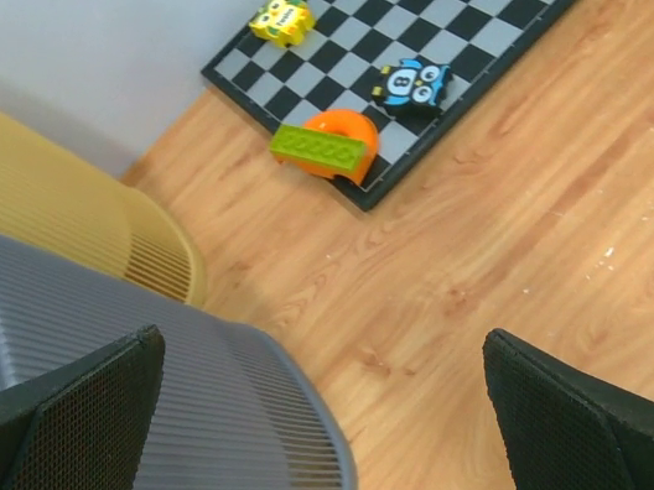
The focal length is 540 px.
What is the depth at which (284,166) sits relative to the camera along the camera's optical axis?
0.587 meters

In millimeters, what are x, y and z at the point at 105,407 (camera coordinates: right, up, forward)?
(-46, -34, 110)

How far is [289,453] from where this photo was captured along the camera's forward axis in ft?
1.182

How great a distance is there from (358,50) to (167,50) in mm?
227

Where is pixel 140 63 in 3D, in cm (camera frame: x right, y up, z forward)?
(-21.5, 20.9, 62.3)

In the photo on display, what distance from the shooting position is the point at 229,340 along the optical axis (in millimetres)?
417

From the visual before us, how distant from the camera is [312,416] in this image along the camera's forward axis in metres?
0.434

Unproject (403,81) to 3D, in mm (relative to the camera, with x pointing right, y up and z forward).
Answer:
(73, 157, 520)

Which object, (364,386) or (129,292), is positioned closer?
(129,292)

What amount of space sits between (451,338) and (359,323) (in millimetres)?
83

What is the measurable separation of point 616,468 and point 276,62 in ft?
1.991

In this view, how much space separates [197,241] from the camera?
1.944 feet

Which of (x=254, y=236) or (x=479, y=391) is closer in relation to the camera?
(x=479, y=391)

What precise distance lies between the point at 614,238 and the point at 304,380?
28.1cm

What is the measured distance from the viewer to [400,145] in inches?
20.31

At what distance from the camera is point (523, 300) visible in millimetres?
434

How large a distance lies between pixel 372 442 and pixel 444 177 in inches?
9.78

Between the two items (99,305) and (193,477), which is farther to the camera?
(99,305)

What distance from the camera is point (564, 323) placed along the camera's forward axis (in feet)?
1.361

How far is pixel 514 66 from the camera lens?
52.5cm

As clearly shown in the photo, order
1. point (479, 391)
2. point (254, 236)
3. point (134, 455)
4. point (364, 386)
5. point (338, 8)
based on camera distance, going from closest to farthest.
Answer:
point (134, 455) < point (479, 391) < point (364, 386) < point (254, 236) < point (338, 8)

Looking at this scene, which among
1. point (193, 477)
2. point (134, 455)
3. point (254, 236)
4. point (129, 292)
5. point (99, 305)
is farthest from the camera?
point (254, 236)

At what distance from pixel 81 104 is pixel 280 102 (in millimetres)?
226
